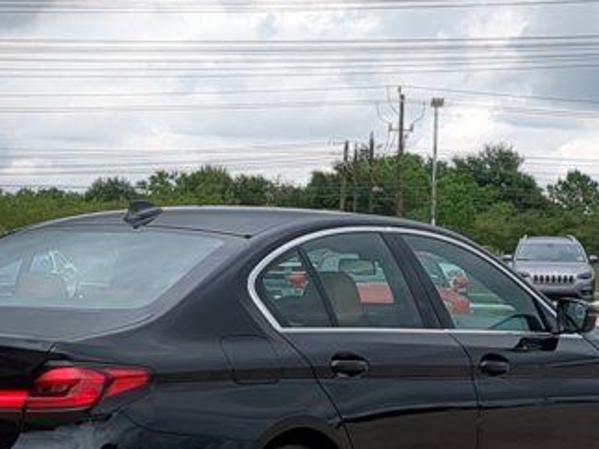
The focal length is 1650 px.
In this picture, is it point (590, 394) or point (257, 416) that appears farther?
point (590, 394)

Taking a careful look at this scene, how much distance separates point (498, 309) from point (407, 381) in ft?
3.20

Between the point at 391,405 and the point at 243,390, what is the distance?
33.9 inches

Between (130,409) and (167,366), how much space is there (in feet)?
0.75

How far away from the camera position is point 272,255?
6.35 meters

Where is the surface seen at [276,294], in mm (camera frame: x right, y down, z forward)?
(-88, 268, 6267)

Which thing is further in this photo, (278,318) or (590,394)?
(590,394)

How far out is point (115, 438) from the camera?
538 cm

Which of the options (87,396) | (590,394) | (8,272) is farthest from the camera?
(590,394)

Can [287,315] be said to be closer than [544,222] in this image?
Yes

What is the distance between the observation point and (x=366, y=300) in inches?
264

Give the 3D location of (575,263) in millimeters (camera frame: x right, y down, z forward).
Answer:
(5605, 794, 33701)

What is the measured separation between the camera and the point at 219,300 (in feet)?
19.6

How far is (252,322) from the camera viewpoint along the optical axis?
604cm

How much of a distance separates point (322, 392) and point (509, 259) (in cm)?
3013

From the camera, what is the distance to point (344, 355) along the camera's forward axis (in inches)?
249

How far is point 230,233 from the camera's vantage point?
21.2 feet

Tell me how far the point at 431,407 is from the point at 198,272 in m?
1.22

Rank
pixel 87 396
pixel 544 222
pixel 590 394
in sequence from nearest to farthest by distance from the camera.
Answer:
1. pixel 87 396
2. pixel 590 394
3. pixel 544 222

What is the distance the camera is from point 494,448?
23.0 feet

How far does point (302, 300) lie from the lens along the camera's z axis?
6376 millimetres

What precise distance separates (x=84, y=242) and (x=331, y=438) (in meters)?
1.32

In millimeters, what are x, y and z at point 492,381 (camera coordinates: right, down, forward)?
(825, 672, 7055)
